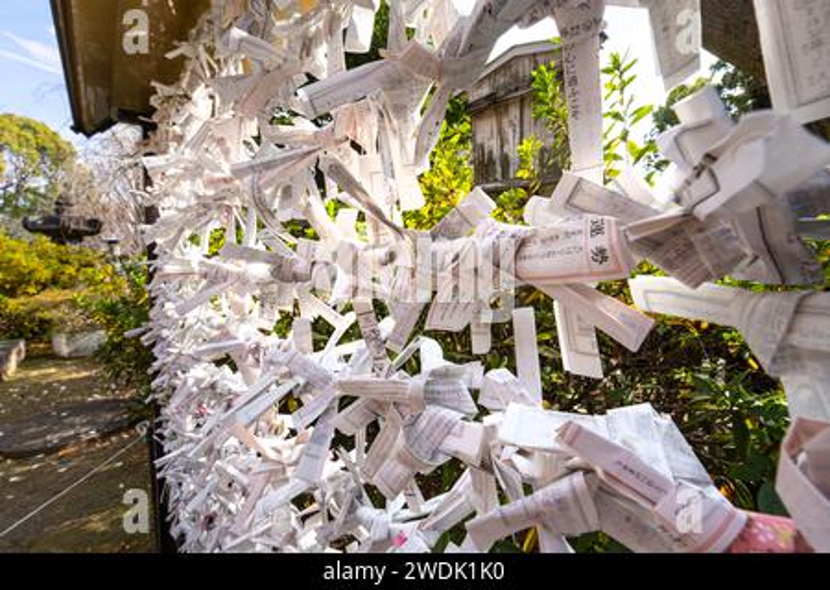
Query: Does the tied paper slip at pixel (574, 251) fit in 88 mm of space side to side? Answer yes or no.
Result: yes
